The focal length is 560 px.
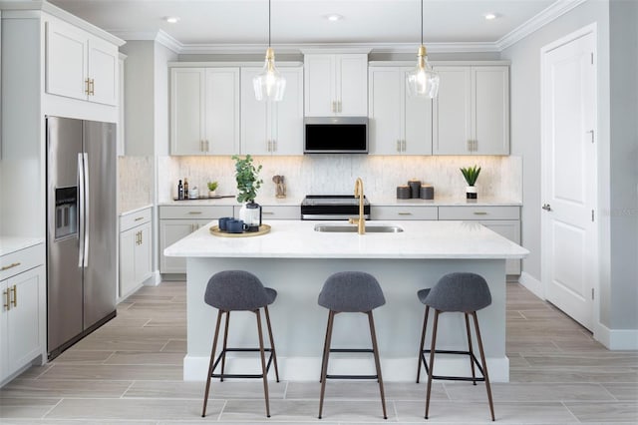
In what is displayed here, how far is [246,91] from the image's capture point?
6.36m

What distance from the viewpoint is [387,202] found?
628cm

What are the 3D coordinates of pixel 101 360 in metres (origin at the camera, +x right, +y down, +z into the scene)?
(-1.50, 1.02, 3.81)

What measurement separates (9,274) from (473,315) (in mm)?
2722

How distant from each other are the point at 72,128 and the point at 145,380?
1835 mm

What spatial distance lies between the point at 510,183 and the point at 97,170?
4.39 meters

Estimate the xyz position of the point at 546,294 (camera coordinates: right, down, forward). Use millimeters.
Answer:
(2166, 782, 5281)

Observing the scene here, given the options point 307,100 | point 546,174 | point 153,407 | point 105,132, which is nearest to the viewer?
point 153,407

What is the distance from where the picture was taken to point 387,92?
6.30 metres

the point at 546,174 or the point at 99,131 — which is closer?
the point at 99,131

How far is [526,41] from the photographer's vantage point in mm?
5723

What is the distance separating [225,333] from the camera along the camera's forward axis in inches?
126

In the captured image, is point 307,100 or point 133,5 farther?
point 307,100

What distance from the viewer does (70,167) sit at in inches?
154

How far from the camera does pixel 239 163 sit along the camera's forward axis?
3.58 m

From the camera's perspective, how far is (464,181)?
6.72 meters

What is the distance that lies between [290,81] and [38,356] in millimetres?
3890

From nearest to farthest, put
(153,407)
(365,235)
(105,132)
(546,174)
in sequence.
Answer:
(153,407) → (365,235) → (105,132) → (546,174)

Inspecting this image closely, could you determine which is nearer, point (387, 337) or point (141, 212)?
point (387, 337)

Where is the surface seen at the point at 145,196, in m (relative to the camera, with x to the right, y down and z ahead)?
(-1.89, -0.18, 6.03)

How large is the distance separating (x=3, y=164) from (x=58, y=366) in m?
1.39

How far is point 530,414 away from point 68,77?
371cm

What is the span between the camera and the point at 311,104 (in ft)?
20.6
